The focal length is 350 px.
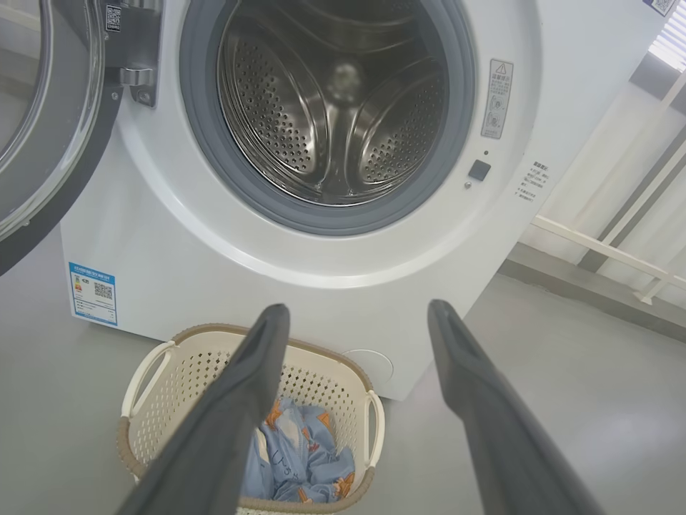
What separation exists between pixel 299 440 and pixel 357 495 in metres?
0.13

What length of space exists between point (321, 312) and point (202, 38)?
37.5 cm

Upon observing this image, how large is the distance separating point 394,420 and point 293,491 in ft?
0.81

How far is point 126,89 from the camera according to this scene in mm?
384

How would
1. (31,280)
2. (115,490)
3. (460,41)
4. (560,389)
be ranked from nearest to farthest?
(460,41), (115,490), (31,280), (560,389)

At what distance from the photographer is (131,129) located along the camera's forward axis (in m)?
0.41

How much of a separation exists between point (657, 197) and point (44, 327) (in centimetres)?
176.5

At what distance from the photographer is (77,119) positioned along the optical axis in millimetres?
306

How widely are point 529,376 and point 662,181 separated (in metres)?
0.94

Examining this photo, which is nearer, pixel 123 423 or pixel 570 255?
pixel 123 423

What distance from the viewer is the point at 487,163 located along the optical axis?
16.52 inches

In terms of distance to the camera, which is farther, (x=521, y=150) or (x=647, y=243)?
(x=647, y=243)

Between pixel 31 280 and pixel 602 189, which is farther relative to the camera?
pixel 602 189

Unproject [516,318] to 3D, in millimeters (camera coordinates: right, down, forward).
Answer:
(529, 188, 1060)

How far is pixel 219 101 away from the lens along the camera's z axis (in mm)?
415

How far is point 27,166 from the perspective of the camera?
0.29m

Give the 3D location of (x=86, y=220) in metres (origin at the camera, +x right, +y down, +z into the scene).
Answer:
(-0.336, -0.049, 0.480)

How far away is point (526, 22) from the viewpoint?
0.33 metres

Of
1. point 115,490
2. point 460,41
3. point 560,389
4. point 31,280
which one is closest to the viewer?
point 460,41

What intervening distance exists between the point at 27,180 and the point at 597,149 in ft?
4.85

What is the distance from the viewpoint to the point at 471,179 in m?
0.43

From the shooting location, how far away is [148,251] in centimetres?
50.0

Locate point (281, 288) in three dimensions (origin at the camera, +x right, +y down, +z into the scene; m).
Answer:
(-0.088, 0.045, 0.525)
